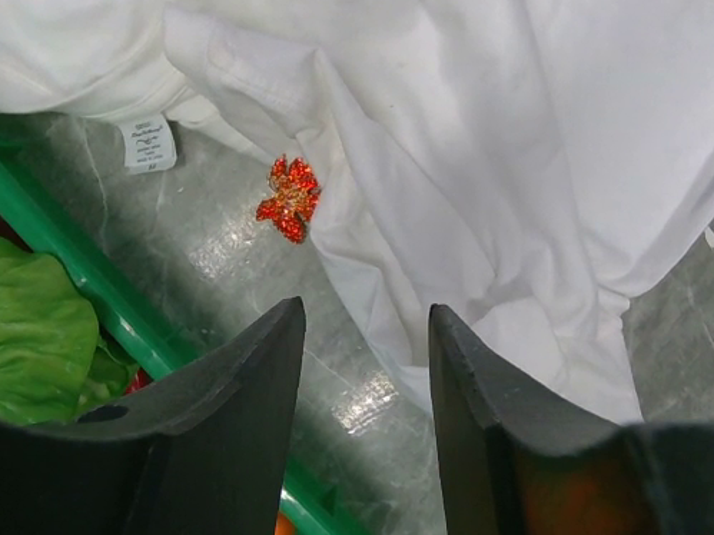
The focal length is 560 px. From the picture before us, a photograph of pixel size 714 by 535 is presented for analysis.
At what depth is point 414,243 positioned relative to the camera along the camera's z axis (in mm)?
290

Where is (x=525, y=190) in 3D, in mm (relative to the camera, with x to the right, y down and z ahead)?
(92, -42, 299)

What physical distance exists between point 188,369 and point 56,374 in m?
0.16

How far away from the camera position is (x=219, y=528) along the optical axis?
0.272 feet

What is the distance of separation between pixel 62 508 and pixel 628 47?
33.1 cm

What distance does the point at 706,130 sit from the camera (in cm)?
29.6

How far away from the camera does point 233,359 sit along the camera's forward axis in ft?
0.34

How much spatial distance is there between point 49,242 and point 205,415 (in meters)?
0.21

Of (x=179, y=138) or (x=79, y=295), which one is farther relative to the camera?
(x=179, y=138)

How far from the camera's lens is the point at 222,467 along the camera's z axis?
8.3 cm

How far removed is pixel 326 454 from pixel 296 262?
11.3cm

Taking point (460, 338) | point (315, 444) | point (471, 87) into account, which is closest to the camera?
point (460, 338)

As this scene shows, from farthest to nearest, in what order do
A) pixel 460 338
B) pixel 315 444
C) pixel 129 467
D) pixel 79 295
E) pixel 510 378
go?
pixel 315 444, pixel 79 295, pixel 460 338, pixel 510 378, pixel 129 467

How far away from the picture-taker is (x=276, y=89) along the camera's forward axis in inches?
9.76

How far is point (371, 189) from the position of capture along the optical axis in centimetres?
26.8

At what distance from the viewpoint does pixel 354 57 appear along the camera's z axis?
29.2 cm

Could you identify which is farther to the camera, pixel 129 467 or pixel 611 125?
pixel 611 125

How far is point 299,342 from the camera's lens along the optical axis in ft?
0.49

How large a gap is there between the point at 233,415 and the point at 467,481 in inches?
1.43

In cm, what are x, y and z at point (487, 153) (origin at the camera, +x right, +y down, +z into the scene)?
(7.1, -6.2, 30.0)

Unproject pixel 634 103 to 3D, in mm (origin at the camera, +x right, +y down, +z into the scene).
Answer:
(153, -90, 297)

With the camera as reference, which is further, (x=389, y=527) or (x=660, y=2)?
(x=389, y=527)

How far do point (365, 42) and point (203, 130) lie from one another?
97 mm
